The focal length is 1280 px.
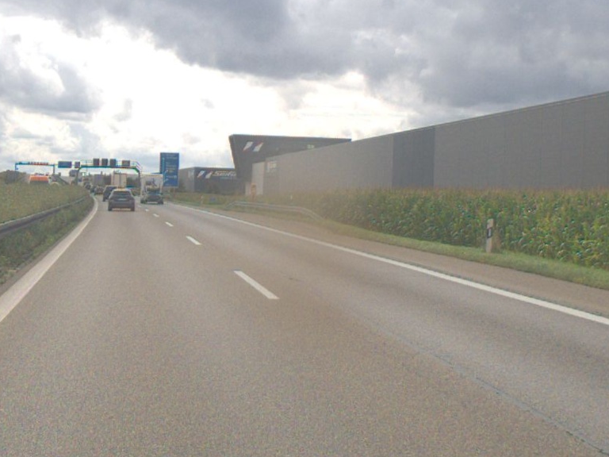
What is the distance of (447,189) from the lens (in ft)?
190

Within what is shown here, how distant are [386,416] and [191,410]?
1.36m

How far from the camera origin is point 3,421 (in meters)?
8.47

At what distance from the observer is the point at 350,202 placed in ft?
240

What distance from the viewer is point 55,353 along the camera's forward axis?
38.6 feet

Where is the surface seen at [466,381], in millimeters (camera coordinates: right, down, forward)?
(1329, 1199, 10871)

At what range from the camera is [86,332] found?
13.9m

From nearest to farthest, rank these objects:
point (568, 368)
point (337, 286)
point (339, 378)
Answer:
point (339, 378)
point (568, 368)
point (337, 286)

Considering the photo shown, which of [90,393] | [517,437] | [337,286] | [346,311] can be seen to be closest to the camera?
[517,437]

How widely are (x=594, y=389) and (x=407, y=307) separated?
731 centimetres

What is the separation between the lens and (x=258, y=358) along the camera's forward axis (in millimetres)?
12032

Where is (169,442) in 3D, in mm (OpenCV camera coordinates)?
(-842, 1265, 7959)

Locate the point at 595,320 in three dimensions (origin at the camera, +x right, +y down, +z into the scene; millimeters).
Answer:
(3583, 1077, 16464)

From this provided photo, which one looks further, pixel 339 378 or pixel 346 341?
pixel 346 341

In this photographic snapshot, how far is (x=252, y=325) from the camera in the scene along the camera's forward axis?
1490cm

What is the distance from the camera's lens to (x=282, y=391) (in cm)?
1012

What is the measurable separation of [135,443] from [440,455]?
1.82 metres

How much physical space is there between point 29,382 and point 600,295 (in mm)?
12694

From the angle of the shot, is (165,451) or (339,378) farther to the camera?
(339,378)

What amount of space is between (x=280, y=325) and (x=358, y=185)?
56098 mm

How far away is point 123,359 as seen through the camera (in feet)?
38.7

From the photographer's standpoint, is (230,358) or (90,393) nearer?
(90,393)

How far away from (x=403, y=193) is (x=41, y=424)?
2178 inches
